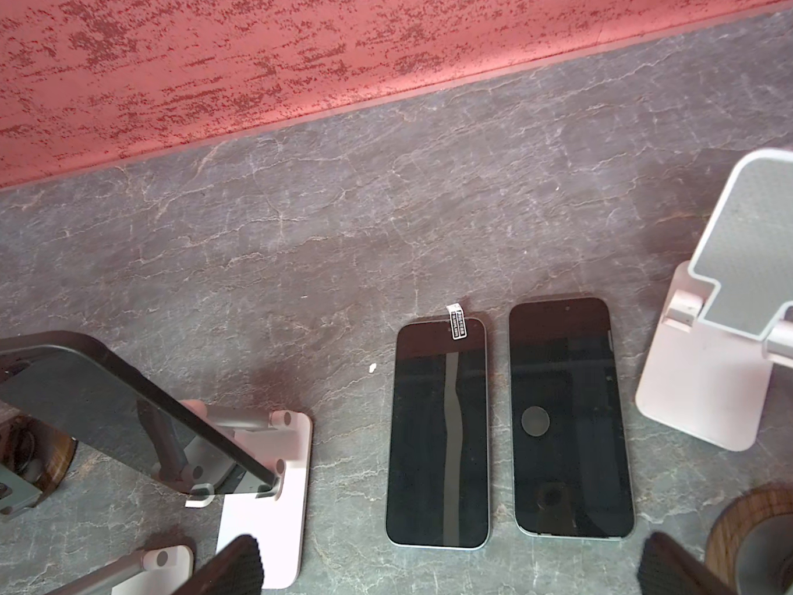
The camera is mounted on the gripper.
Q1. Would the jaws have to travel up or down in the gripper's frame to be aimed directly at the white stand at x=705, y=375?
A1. down

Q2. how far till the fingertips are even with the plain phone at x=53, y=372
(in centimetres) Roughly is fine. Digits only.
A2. 8

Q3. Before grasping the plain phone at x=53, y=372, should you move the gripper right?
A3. no

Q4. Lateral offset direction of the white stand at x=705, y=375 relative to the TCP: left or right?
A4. right

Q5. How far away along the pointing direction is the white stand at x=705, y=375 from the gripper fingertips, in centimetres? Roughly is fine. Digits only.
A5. 15

